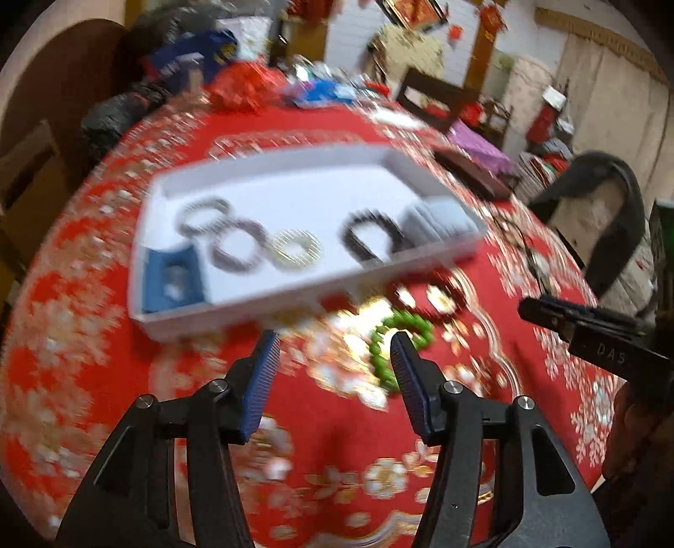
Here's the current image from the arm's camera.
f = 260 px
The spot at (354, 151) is 25 millimeters above the work surface.
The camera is 170 millimeters above the work surface.
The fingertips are 48 millimeters off the work surface.
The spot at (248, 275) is 0 millimeters above the work surface.
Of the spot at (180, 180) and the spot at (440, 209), the spot at (180, 180) is lower.
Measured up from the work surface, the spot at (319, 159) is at 16 millimeters.
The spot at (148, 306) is 33 millimeters above the work surface.
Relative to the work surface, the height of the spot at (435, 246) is 32 millimeters.
